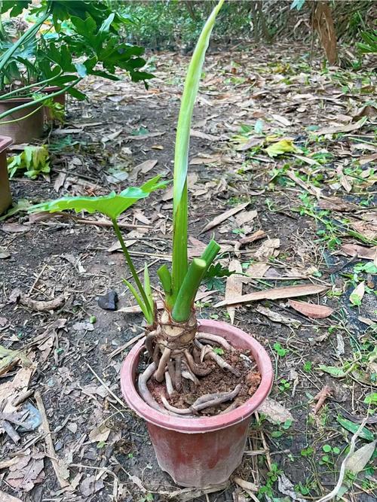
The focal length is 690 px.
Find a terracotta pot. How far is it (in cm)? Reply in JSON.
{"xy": [200, 435], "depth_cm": 91.1}
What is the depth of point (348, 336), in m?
1.231
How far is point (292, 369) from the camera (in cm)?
116.8
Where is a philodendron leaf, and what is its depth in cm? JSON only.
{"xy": [103, 202], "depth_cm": 77.1}
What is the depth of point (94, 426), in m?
1.077
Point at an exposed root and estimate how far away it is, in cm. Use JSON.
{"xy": [218, 400], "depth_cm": 92.9}
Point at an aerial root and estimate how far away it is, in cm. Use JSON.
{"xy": [145, 387], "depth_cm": 95.3}
